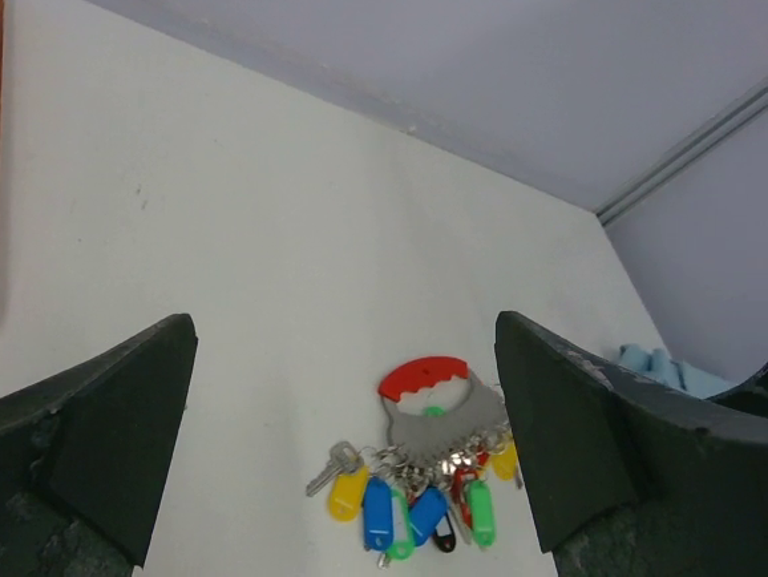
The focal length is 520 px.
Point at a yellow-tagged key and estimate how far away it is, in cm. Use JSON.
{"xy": [350, 487], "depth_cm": 37.0}
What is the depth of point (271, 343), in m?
0.41
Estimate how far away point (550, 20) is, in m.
0.64
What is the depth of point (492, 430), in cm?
48.2
